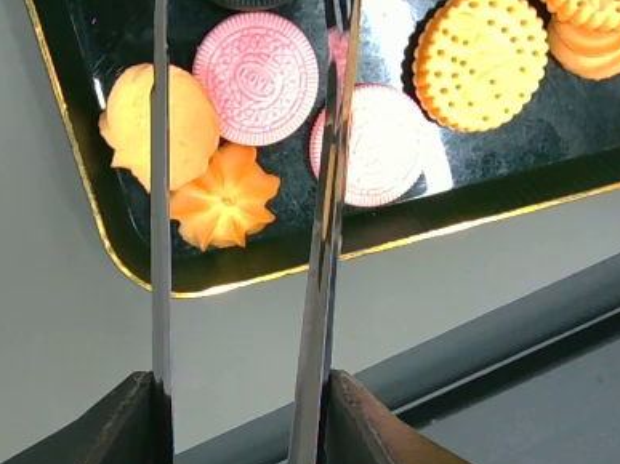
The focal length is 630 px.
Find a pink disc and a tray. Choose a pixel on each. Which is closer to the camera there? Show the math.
Pink disc: at (257, 72), depth ≈ 21.6 cm
Tray: at (585, 138), depth ≈ 24.8 cm
Depths: 21.6 < 24.8
Closer to the camera: pink disc
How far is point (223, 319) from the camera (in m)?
0.262
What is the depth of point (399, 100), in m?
0.225
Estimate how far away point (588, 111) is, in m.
0.244
